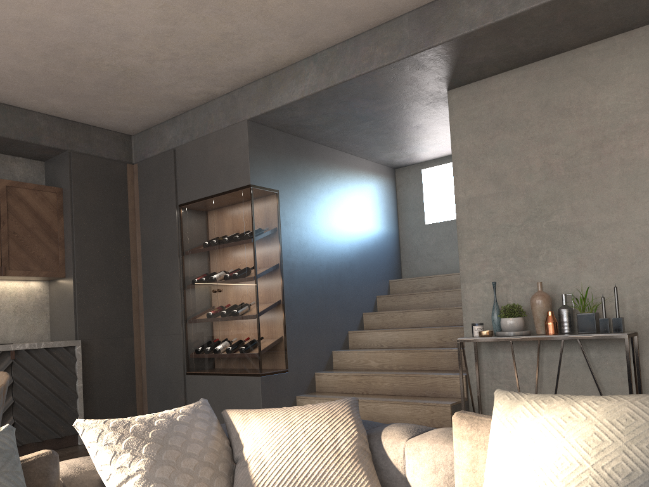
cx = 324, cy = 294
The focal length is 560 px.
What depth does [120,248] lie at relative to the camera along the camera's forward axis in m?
5.65

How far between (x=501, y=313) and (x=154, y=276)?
335cm

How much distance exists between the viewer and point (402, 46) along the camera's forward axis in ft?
12.6

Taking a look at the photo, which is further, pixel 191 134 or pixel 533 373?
pixel 191 134

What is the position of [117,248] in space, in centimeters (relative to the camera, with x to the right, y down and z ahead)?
(-208, -46, 562)

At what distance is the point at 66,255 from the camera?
5.33 m

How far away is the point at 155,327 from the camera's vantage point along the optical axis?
558cm

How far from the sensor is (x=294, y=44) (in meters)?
4.16

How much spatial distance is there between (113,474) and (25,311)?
14.3 ft

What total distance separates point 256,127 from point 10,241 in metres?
2.42

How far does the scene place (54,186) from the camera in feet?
18.0

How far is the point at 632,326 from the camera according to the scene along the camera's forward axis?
3.61 meters

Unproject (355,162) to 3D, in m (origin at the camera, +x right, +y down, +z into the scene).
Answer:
(0.33, -1.43, 6.02)

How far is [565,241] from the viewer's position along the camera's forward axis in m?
3.87

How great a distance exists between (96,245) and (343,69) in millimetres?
2942

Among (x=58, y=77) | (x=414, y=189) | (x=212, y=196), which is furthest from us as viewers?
(x=414, y=189)

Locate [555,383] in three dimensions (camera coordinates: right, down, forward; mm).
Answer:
(1613, 622, 3908)

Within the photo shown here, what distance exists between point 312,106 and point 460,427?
139 inches

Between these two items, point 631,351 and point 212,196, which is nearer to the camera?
point 631,351

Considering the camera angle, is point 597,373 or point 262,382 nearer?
point 597,373

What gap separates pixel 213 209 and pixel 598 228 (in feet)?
11.4

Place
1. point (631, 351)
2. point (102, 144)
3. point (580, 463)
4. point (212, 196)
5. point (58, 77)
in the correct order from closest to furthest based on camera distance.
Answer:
1. point (580, 463)
2. point (631, 351)
3. point (58, 77)
4. point (212, 196)
5. point (102, 144)

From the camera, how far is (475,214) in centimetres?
428
